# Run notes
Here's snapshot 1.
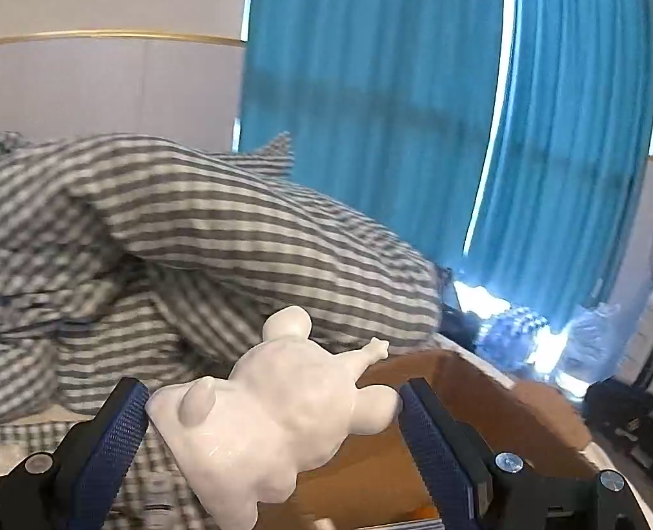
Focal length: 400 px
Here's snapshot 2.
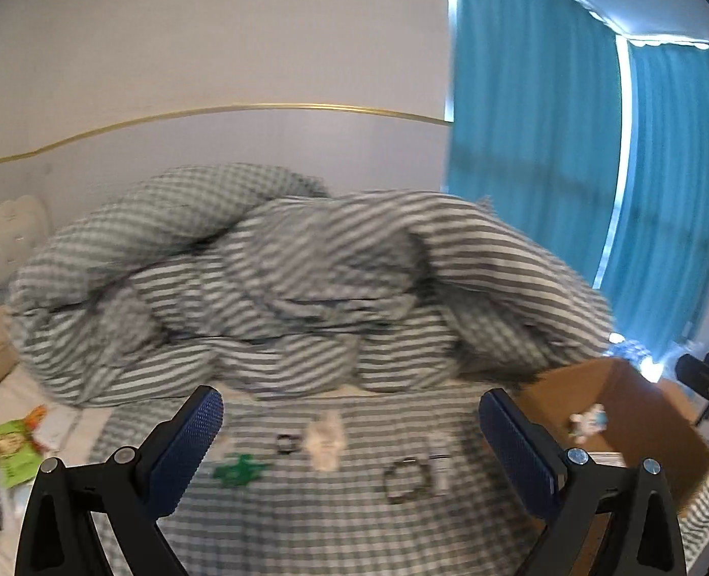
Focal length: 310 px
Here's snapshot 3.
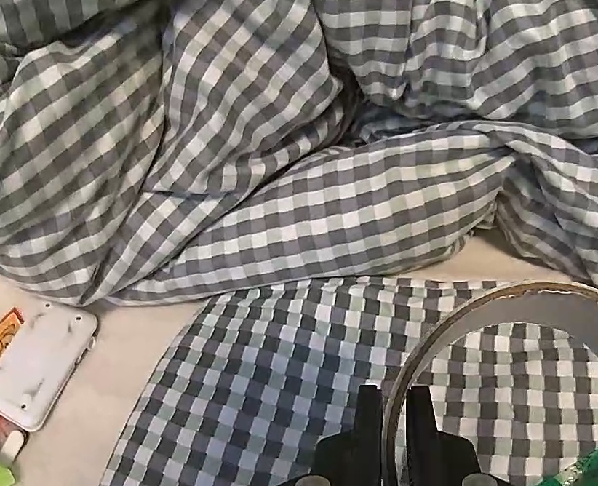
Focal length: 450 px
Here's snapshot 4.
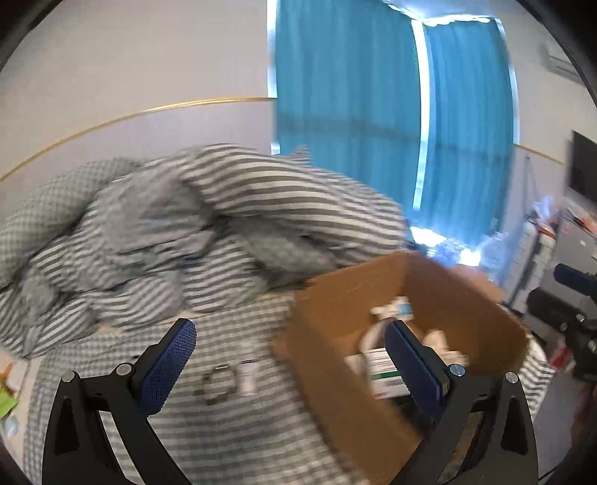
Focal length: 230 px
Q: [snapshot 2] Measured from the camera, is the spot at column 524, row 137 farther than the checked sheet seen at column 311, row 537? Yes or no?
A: Yes.
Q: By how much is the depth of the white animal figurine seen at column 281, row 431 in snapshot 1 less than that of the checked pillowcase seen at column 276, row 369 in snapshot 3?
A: 15.6 cm.
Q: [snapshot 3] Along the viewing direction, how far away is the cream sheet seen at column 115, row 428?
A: 25.9 cm.
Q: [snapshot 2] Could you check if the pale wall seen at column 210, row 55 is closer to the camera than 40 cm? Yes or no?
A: No.
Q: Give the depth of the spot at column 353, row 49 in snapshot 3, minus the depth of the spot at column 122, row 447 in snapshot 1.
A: 18.2 cm.
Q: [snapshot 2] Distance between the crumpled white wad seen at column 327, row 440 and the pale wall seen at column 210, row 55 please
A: 140.3 cm.
